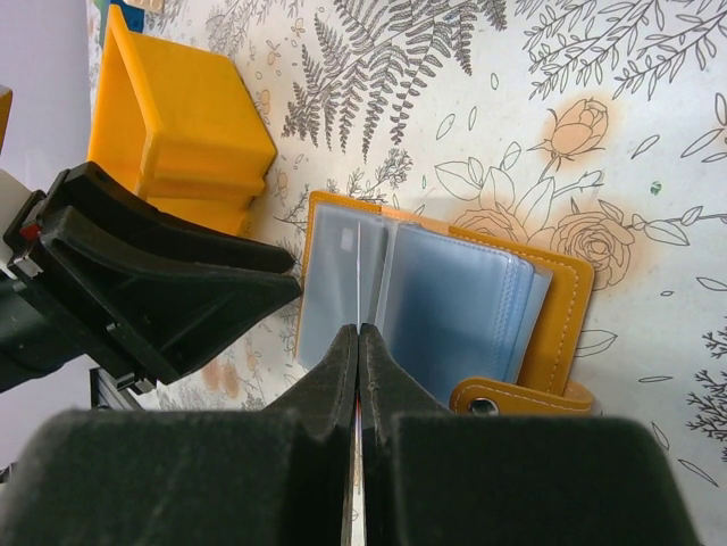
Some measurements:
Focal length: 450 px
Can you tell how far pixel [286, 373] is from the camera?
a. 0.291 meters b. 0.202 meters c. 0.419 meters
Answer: a. 0.291 meters
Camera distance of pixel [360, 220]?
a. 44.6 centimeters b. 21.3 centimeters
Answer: b. 21.3 centimeters
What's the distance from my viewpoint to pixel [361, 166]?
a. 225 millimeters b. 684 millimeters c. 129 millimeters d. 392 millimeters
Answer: a. 225 millimeters
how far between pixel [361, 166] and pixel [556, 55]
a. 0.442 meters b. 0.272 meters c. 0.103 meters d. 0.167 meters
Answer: c. 0.103 meters
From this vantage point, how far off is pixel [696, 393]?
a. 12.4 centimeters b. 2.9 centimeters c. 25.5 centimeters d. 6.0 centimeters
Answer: a. 12.4 centimeters
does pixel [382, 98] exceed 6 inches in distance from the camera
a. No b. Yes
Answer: b. Yes
